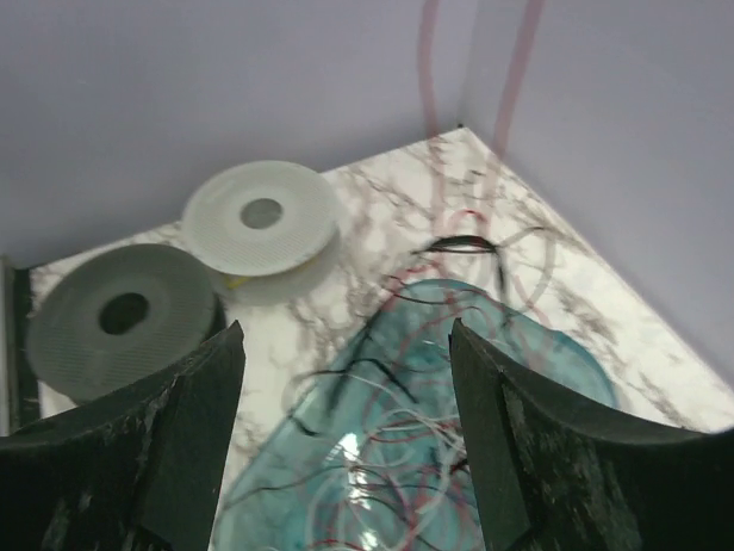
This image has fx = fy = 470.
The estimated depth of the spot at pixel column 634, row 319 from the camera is 58.2 cm.
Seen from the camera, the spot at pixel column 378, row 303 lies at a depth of 59.7 cm.
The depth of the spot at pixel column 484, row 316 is 57.8 cm.
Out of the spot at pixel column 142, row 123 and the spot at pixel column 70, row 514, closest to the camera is the spot at pixel column 70, row 514.
